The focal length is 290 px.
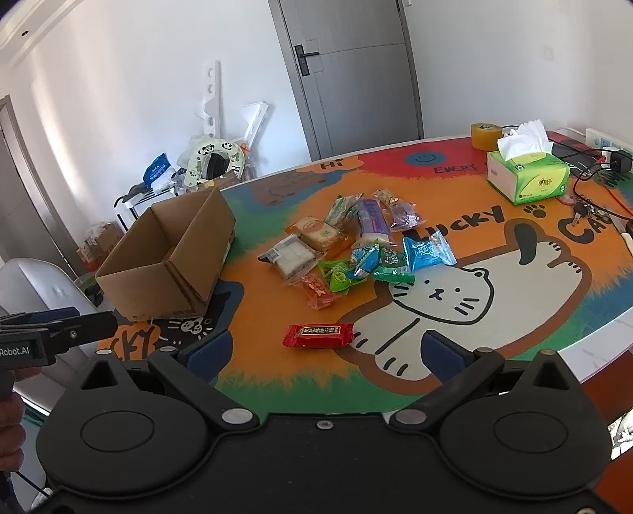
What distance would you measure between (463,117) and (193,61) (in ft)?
5.738

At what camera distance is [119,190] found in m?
2.026

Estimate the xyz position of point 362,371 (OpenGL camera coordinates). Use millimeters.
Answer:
(35, -104, -265)

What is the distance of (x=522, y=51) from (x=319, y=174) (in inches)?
35.35

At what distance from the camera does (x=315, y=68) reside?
1.686m

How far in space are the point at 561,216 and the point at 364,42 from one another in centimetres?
186.7

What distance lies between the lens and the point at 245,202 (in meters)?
0.624

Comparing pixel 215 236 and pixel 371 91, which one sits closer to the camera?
pixel 215 236

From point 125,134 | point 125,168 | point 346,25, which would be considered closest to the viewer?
point 346,25

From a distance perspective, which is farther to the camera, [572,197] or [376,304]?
[572,197]

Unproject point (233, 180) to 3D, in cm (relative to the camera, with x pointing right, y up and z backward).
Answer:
(-58.9, 51.6, -179.4)

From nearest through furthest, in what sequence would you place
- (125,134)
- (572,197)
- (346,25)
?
1. (572,197)
2. (346,25)
3. (125,134)

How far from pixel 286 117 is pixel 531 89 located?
1576mm

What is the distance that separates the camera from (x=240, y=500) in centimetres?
3.6

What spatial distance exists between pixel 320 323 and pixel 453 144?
57.8cm

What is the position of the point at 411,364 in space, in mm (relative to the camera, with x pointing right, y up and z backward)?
(81, -97, -258)

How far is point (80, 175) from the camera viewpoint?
186.5 cm

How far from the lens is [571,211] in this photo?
0.360 meters

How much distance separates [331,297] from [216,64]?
78.21 inches

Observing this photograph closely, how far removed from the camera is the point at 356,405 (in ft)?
0.784

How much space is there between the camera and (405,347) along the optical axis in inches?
10.78

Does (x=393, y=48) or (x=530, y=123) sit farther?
(x=393, y=48)

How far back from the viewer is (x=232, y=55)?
5.103 ft
